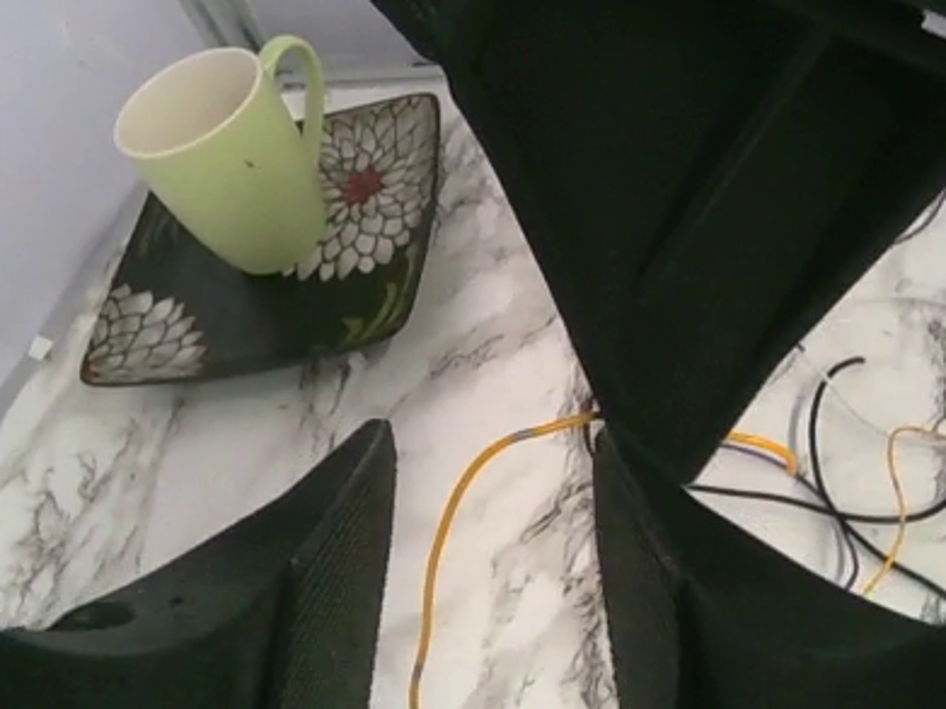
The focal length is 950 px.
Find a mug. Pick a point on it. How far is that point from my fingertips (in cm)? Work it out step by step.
Where the fingertips would meet: at (465, 439), depth ≈ 15.0 cm
Mug: at (192, 158), depth ≈ 44.9 cm
Forward = object depth − fingertip depth = 44.9 − 15.0 = 29.9 cm
Right of the fingertips ≈ -14.2 cm
Down from the fingertips ≈ -9.7 cm
Straight-line distance = √(forward² + right² + down²) = √(29.9² + (-14.2)² + (-9.7)²) = 34.5 cm
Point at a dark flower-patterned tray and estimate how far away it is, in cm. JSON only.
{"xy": [180, 320], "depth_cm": 52.8}
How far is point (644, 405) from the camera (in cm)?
14.4
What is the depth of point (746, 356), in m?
0.139
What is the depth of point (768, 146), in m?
0.122
